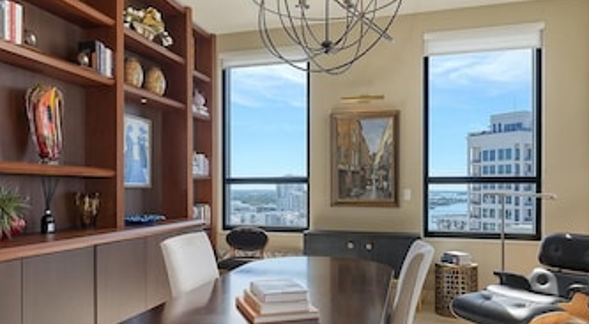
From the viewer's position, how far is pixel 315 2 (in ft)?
15.4

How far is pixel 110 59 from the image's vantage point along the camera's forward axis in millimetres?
3583

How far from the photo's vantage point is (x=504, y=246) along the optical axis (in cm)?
468

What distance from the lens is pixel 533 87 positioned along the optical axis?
4864 millimetres

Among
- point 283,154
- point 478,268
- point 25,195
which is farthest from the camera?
point 283,154

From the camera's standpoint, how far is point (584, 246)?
12.5ft

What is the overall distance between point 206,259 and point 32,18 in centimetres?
215

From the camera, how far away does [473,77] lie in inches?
198

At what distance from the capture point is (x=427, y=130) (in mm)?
5095

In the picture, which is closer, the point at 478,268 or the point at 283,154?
the point at 478,268

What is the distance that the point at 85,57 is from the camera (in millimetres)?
3423

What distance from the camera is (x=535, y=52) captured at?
191 inches

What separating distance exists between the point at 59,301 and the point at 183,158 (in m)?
2.23

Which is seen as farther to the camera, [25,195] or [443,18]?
[443,18]

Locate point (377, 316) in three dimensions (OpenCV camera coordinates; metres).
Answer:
(0.29, 0.55, 1.65)

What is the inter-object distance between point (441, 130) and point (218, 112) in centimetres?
251

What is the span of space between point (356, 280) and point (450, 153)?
3.15m

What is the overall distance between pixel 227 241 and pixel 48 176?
2285mm

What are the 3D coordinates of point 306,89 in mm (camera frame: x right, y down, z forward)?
(123, -819, 5470)

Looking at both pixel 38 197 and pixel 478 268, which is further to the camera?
pixel 478 268

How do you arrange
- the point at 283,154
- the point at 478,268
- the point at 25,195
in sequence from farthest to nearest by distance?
the point at 283,154 > the point at 478,268 > the point at 25,195

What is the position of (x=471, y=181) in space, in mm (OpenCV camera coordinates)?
(1805, 217, 4930)

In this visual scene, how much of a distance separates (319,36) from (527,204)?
9.22 feet
